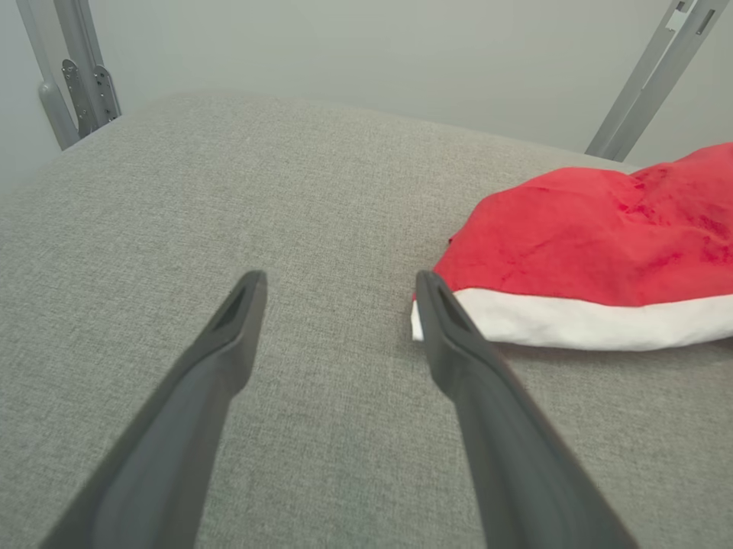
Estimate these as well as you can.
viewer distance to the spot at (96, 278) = 7 in
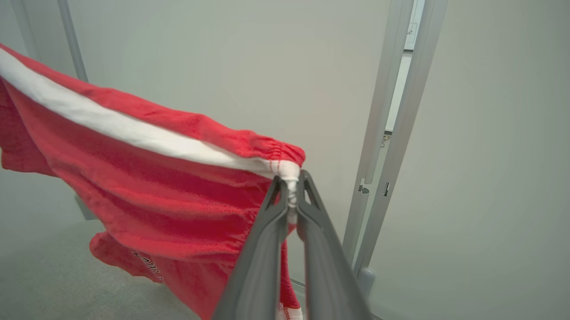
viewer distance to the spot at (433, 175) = 17 in
